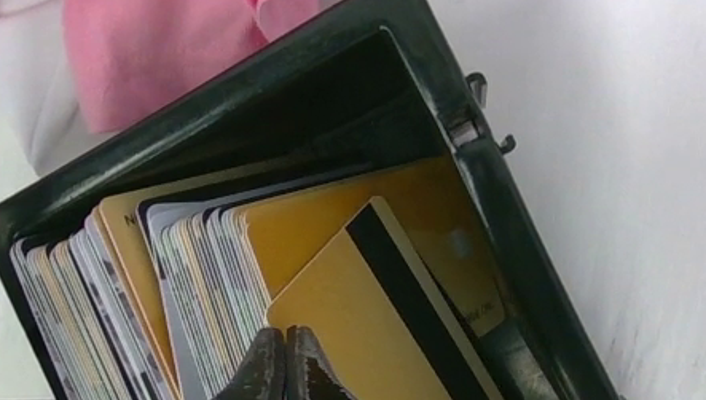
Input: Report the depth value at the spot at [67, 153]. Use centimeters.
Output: 22.2cm
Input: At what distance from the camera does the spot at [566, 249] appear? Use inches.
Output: 8.6in
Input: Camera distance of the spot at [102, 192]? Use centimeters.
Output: 16.2cm
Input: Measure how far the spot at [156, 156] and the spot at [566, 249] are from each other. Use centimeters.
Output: 12.8cm
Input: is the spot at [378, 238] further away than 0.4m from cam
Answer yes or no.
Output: no
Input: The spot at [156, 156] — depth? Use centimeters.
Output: 16.1cm
